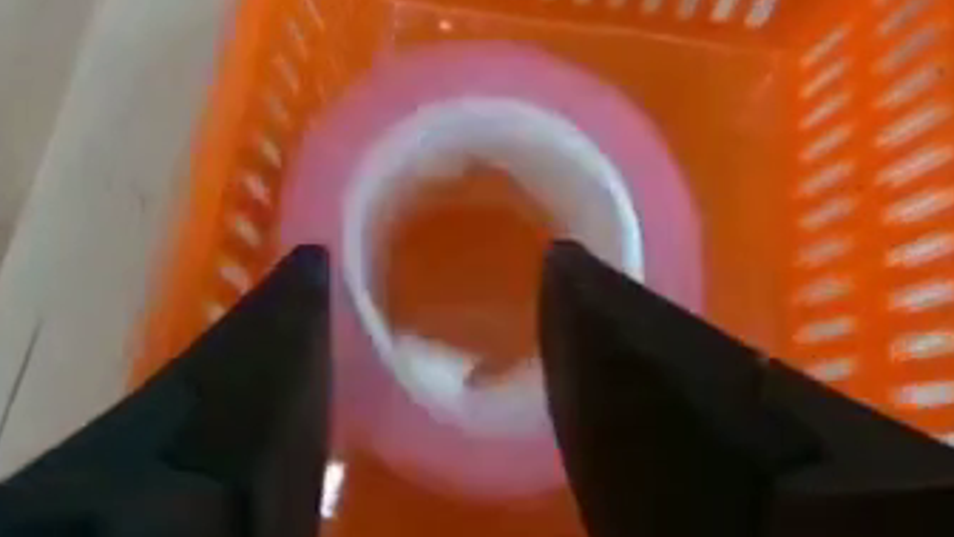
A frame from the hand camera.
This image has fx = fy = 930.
Input: Q: lateral offset of the orange basket at (898, 117) from the end effector's fingertips. Report lengths in inches.
Output: Right by 3.0 inches
Input: Where along the depth axis is the orange basket at (898, 117), counting from the camera? Report lengths in inches.
Output: Approximately 5.9 inches
